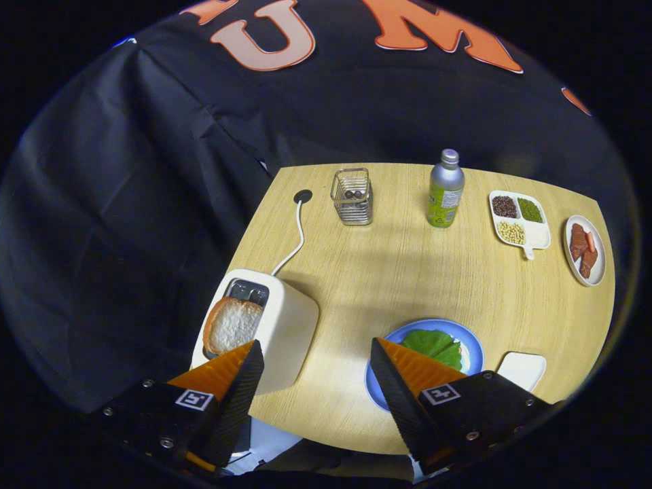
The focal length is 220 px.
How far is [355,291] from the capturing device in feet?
1.382

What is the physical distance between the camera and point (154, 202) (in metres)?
0.586

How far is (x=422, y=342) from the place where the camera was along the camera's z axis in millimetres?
305

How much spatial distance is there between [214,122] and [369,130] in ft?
1.883

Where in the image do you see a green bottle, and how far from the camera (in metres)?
[445,190], 0.325 metres

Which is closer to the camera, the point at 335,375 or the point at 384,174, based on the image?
the point at 335,375

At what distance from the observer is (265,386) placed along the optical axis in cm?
25.4

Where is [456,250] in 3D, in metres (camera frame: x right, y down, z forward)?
(0.261, 0.010, 0.393)

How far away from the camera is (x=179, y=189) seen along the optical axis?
68.7 cm

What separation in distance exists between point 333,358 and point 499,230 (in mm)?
443

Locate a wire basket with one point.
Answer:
(353, 197)

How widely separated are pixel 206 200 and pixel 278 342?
788 millimetres

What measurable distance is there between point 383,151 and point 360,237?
40.3 cm

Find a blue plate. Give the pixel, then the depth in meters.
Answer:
[475,352], 0.259 meters

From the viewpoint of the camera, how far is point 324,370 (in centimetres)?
34.9

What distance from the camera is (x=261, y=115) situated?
70.6 cm

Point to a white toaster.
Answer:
(274, 332)

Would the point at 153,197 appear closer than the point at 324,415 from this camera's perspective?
No

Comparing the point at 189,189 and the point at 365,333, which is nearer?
the point at 365,333

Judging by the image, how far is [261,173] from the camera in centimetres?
92.7

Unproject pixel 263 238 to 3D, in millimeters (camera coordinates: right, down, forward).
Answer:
(-165, -19, 578)

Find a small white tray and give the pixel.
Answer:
[522,370]

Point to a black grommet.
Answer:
(301, 195)
